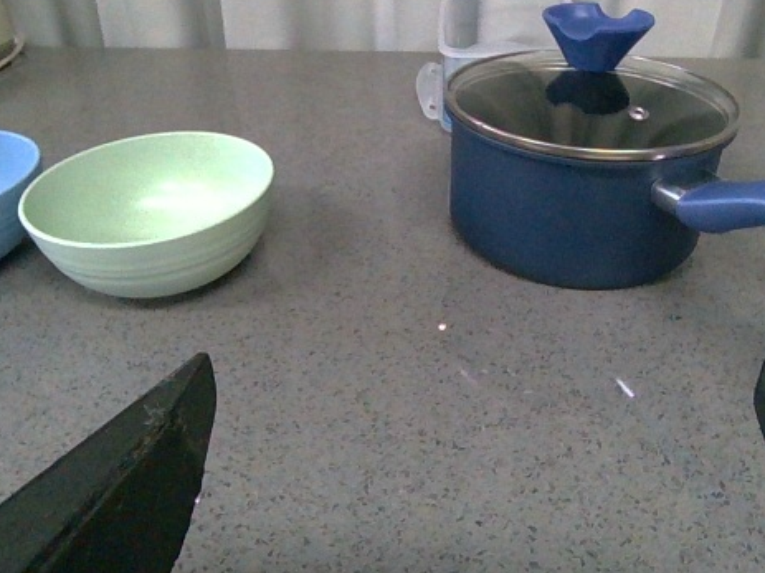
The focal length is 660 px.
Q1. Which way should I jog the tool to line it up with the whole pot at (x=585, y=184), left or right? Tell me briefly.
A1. Hmm, right.

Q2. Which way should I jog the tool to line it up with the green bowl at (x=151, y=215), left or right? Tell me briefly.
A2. Hmm, left.

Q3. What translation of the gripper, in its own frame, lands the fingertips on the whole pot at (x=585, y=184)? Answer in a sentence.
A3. Measured from the fingertips in the gripper's own frame, the whole pot at (x=585, y=184) lies 7.7 cm right, 8.1 cm down and 22.7 cm forward.

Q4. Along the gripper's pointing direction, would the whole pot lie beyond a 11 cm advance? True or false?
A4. True.

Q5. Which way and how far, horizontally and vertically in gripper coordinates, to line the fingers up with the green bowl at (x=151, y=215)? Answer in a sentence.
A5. Move the gripper 18.3 cm left and 13.9 cm down.

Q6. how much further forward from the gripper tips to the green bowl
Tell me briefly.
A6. 29.7 cm.

